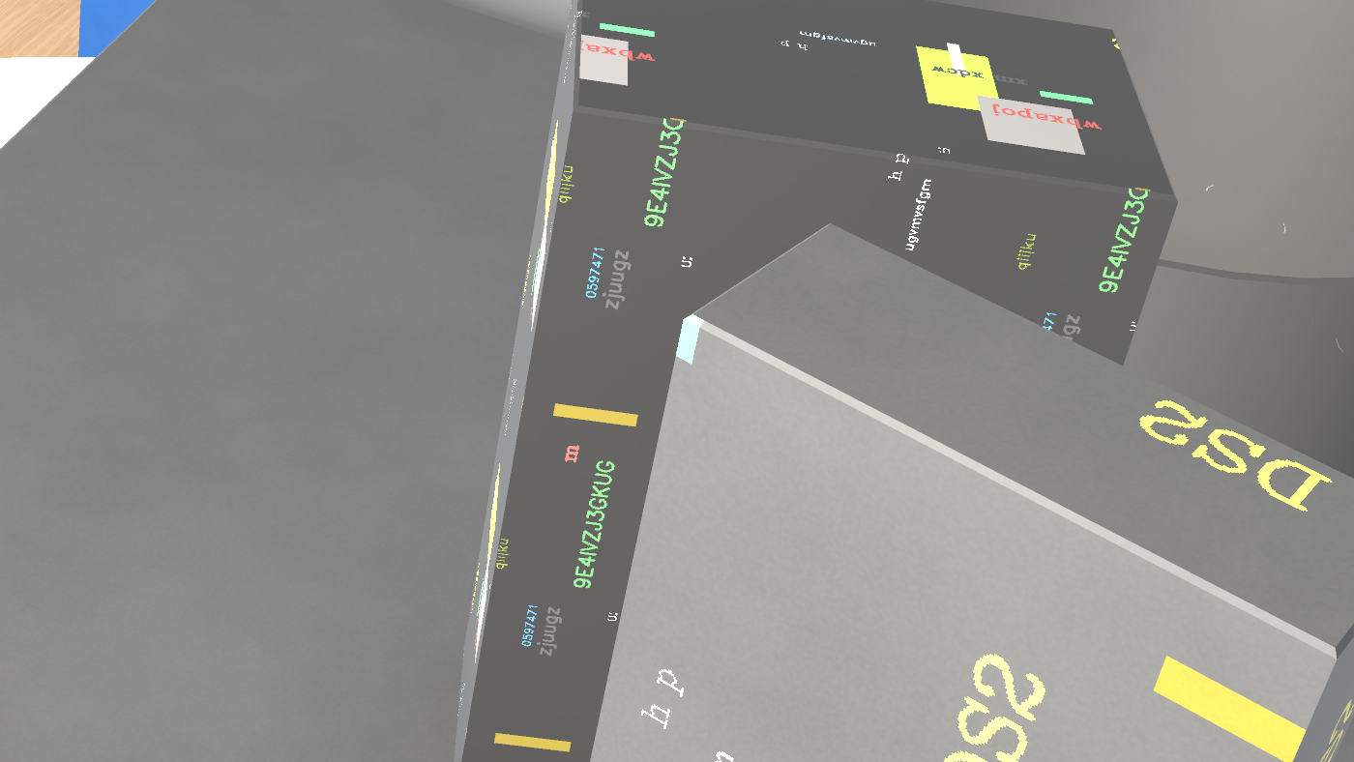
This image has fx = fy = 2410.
### Estimate, in the real 3D scene, the distance from point (983, 0) to point (988, 669). Report lengths in centimetres.
40.3

### How long would a straight line from point (678, 238) to point (618, 564) be? Report lengths in centimetres.
7.1

### Point (983, 0) — depth? Report lengths in centimetres.
68.5

### Point (14, 469) is how far from the camera? Report lengths in centimetres.
56.9

### Looking at this photo, what's the depth of point (1223, 310)? Report lengths in centimetres.
51.5

### Estimate the real-world distance between point (1223, 310) and point (14, 469). Report lengths in centimetres.
28.1

### please estimate depth for point (988, 669)
Report lengths in centimetres.
31.2

